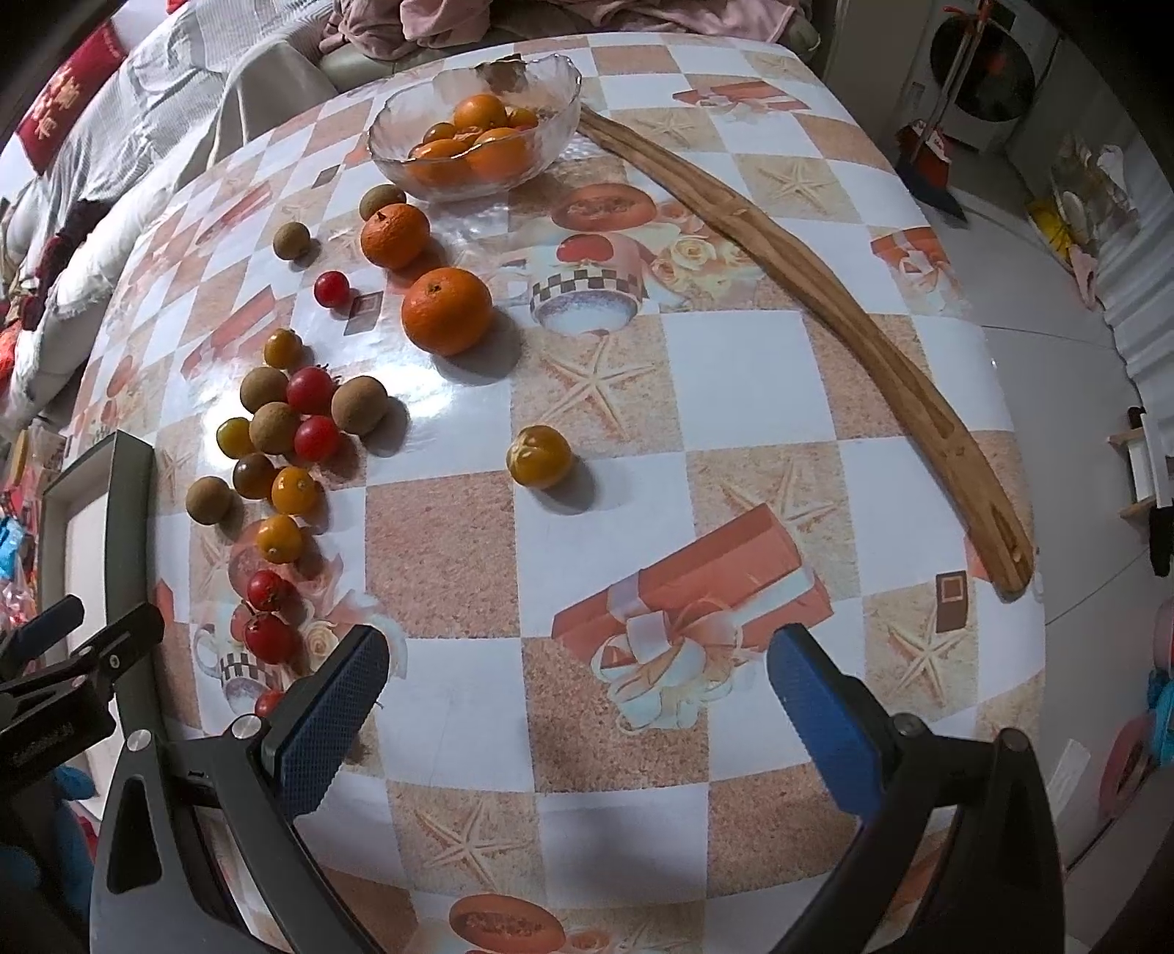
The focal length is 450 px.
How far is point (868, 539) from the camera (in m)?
0.15
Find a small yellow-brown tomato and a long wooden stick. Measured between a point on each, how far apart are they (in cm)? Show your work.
Small yellow-brown tomato: pixel (540, 455), depth ≈ 15.3 cm
Long wooden stick: pixel (919, 405), depth ≈ 14.8 cm
Difference in the image plane ≈ 16.0 cm
Depth difference = 15.3 - 14.8 = 0.5 cm
Distance = √(difference in the image plane² + depth difference²) = √(16.0² + 0.5²) = 16.0 cm
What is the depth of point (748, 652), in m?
0.15
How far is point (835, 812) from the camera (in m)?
0.13
